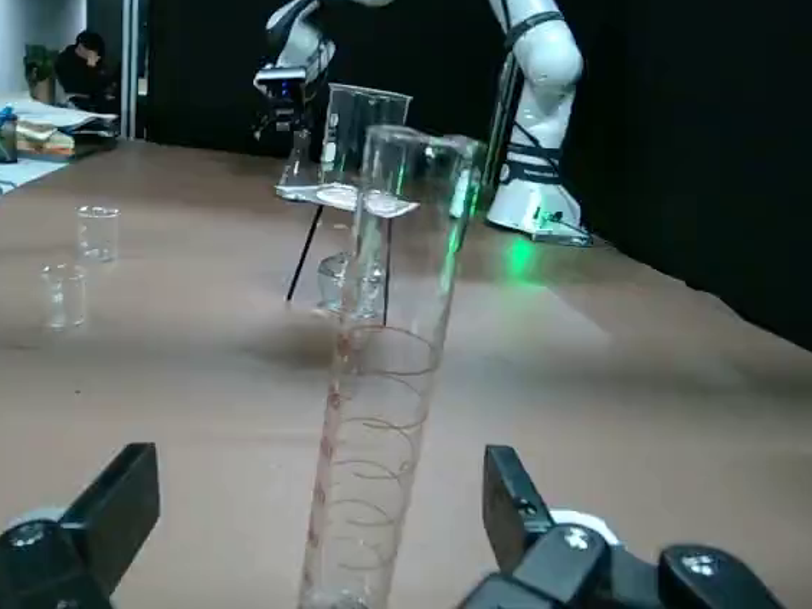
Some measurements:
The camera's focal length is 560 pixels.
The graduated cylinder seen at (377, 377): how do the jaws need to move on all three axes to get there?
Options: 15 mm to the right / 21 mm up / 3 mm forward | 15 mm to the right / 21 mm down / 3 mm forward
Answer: 15 mm to the right / 21 mm up / 3 mm forward
